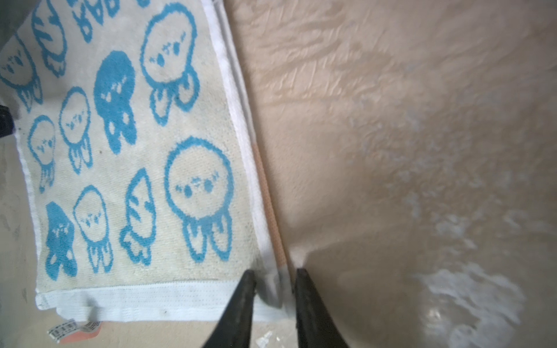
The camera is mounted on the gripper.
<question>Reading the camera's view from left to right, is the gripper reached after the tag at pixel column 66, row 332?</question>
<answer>Yes</answer>
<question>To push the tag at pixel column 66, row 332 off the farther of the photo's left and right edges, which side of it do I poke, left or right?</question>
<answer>Left</answer>
